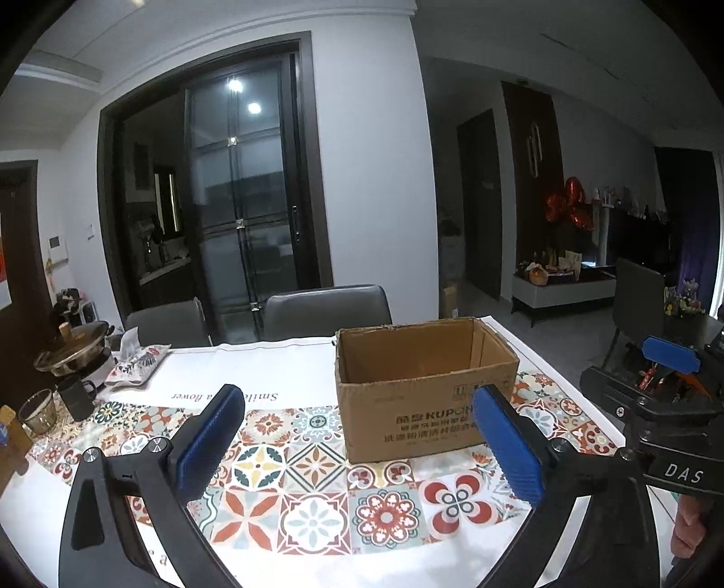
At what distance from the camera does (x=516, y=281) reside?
226.6 centimetres

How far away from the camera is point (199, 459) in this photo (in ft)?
0.230

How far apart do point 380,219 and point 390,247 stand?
0.162 metres

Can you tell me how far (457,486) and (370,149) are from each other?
55.87 inches

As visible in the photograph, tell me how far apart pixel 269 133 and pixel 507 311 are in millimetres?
2527

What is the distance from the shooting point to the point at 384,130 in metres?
1.222

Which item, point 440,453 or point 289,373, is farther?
point 289,373

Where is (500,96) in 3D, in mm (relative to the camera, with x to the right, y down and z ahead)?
(1337, -2001, 1803)

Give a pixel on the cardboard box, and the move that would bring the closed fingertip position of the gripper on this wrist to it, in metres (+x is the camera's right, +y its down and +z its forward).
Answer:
[426, 389], offset (0.077, 0.059, 0.171)

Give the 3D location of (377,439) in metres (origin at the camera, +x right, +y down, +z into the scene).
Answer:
(0.024, 0.170, 0.330)

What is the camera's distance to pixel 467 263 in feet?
11.390

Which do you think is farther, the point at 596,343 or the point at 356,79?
the point at 596,343

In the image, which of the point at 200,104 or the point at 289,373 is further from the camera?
the point at 200,104

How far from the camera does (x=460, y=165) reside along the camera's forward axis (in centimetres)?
314.0

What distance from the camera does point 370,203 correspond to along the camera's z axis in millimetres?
1356

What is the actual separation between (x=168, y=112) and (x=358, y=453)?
10.604ft

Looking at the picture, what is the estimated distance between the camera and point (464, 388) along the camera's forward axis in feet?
1.000

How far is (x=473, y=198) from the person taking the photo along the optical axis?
2.987 m
